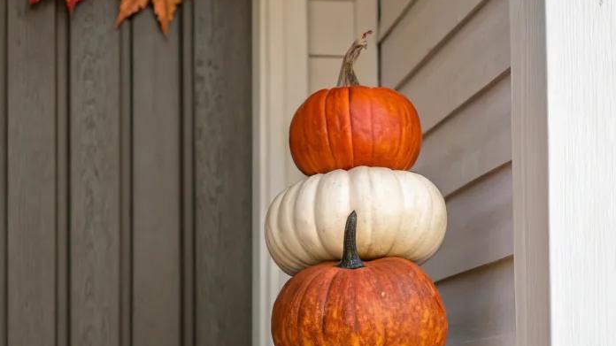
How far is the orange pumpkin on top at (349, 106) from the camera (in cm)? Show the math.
Endpoints: (366, 33), (366, 167)
True size ≈ 27.6 cm
Apparent size = 167 − 33 = 134 px
Focal length ≈ 1240 px
Distance = focal length × true size ÷ apparent size = 1240 × 27.6 ÷ 134 = 255.4 cm
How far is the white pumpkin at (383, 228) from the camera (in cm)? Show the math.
Endpoints: (264, 227), (446, 211)
True size ≈ 36.7 cm
Apparent size = √((446 − 264)² + (227 − 211)²) = 183 px
Distance = focal length × true size ÷ apparent size = 1240 × 36.7 ÷ 183 = 248.7 cm
